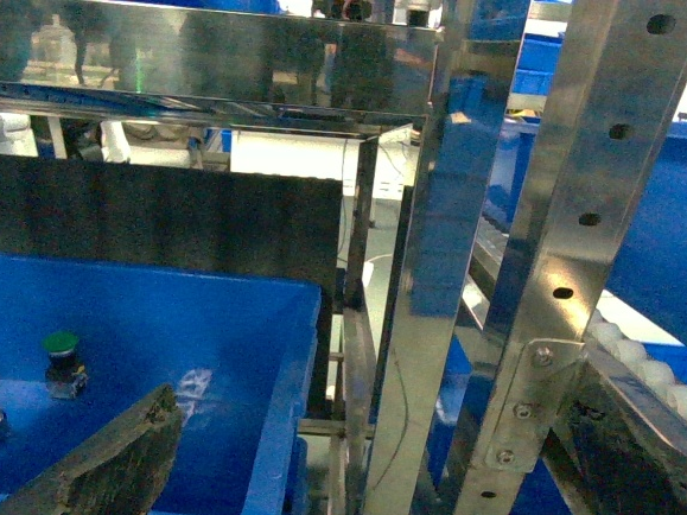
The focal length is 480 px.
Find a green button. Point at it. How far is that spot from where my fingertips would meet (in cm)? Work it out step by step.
Where the fingertips would meet: pixel (374, 401), depth ≈ 10.1 cm
Green button: pixel (63, 363), depth ≈ 54.4 cm
Forward = object depth - fingertip depth = 54.4 - 10.1 = 44.3 cm
Right of the fingertips ≈ -31.8 cm
Down from the fingertips ≈ 5.7 cm
Total distance = √(forward² + right² + down²) = √(44.3² + (-31.8)² + 5.7²) = 54.8 cm
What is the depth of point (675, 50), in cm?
23.1
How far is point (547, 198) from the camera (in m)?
0.274
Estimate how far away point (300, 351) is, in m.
0.400
